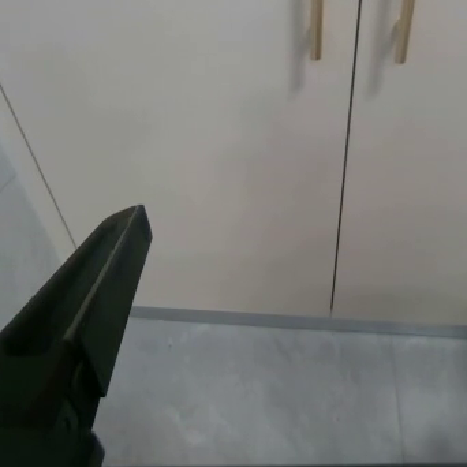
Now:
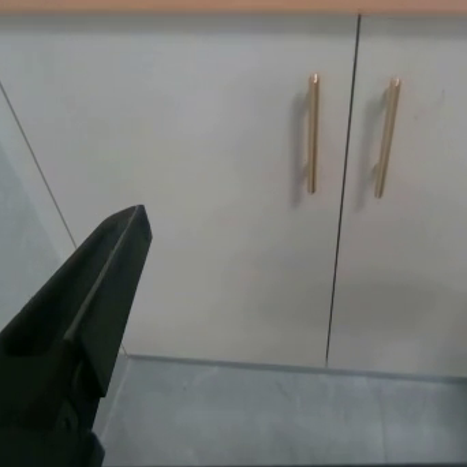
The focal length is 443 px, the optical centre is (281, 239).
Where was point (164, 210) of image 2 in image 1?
[137, 104]
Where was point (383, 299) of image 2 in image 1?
[399, 225]
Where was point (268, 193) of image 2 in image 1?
[262, 72]
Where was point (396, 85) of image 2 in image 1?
out of view
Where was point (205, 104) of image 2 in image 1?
out of view
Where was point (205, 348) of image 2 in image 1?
[192, 298]
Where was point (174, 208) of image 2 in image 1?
[148, 100]
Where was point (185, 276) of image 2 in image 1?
[165, 198]
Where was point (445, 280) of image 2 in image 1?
out of view
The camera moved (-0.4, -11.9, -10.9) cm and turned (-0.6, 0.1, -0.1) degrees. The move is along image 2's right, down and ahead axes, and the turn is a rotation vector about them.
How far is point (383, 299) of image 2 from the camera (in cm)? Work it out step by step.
In image 1: (399, 225)
Lens distortion: small
Corrected for the turn = (399, 225) rotated by (0.6, -0.1, 0.1) degrees = (398, 221)
Shift in y = 221 - 299 = -78 px
Pixels from centre = 221 - 239 = -18 px
Depth = (focal length * move down - pixels from centre * move ahead) / shift = (443 * (-11.9) - (-18) * (-10.9)) / (-78) = (-5271.7 - 196.2) / (-78) = -5467.9 / (-78) = 70.1 cm
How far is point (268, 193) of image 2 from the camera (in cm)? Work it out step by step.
In image 1: (262, 72)
Lens distortion: small
Corrected for the turn = (262, 72) rotated by (0.6, -0.1, 0.1) degrees = (261, 67)
Shift in y = 67 - 193 = -126 px
Pixels from centre = 67 - 239 = -172 px
Depth = (focal length * move down - pixels from centre * move ahead) / shift = (443 * (-11.9) - (-172) * (-10.9)) / (-126) = (-5271.7 - 1874.8) / (-126) = -7146.5 / (-126) = 56.7 cm
